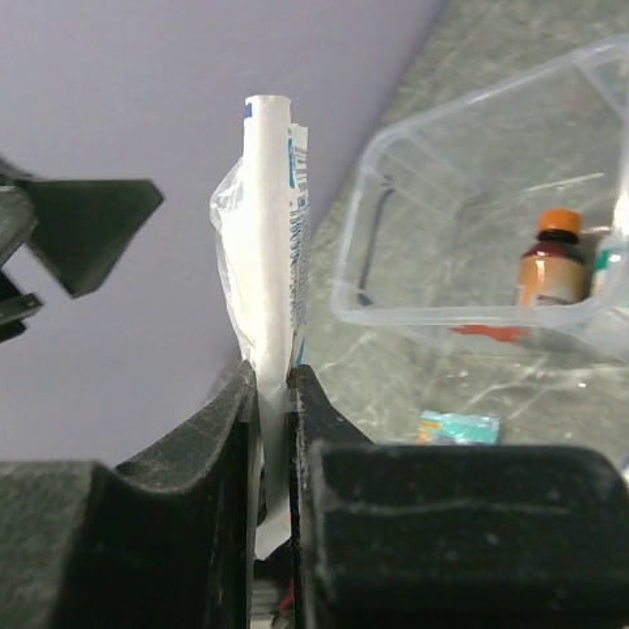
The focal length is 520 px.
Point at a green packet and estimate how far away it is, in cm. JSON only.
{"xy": [442, 429], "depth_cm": 41.9}
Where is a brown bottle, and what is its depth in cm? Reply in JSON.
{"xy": [553, 262], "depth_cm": 35.6}
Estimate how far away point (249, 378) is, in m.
0.13
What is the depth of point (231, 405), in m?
0.11
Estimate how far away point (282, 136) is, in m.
0.11
